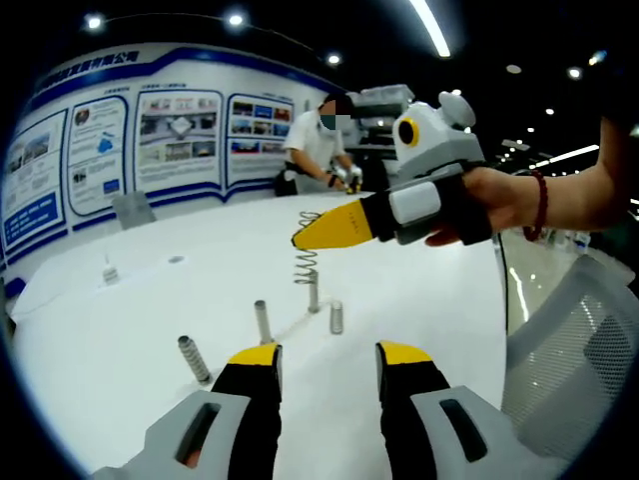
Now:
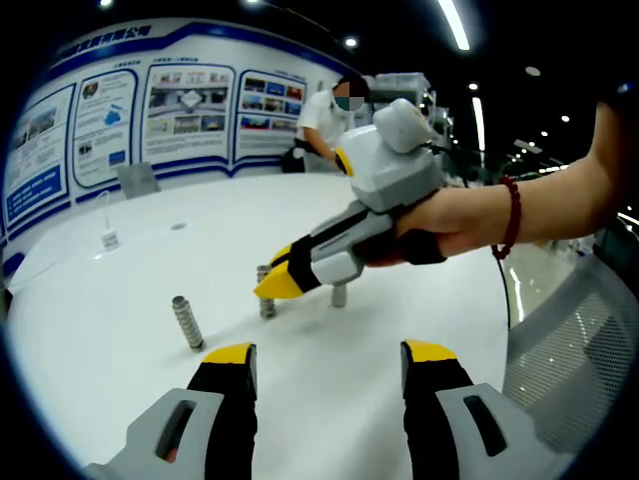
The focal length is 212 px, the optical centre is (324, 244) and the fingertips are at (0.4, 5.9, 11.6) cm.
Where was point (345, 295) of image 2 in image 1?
[341, 321]
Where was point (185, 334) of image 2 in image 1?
[192, 369]
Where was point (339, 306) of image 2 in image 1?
[337, 333]
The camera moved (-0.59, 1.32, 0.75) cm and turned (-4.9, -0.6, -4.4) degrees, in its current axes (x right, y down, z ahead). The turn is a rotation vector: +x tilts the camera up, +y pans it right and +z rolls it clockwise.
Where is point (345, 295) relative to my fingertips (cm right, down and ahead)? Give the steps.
In image 1: (341, 321)
Lens distortion: small
With the camera's turn undone = (341, 321) rotated by (4.9, 0.6, 4.4) degrees = (338, 302)
Shift in x = 338 - 345 = -7 px, too small to triangulate
Depth ≈ 24.2 cm
Right of the camera = (x - centre x) × depth / focal length = (345 - 324) × 24.2 / 212 = 2.4 cm
Down from the camera = (y - centre y) × depth / focal length = (295 - 244) × 24.2 / 212 = 5.8 cm
Offset = (right, down, depth) - fingertips = (2.4, 5.8, 24.2) - (0.4, 5.9, 11.6) = (2.0, -0.1, 12.6) cm
Between the fingers? no
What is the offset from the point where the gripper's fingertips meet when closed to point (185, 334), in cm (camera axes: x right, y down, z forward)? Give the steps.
In image 1: (192, 369)
Lens distortion: too large to triangulate
Depth ≈ 14.2 cm
Right of the camera ≈ -12.0 cm
Down from the camera ≈ 7.7 cm
Offset = (right, down, depth) - fingertips = (-12.0, 7.7, 14.2) - (0.4, 5.9, 11.6) = (-12.4, 1.8, 2.6) cm
Between the fingers? no
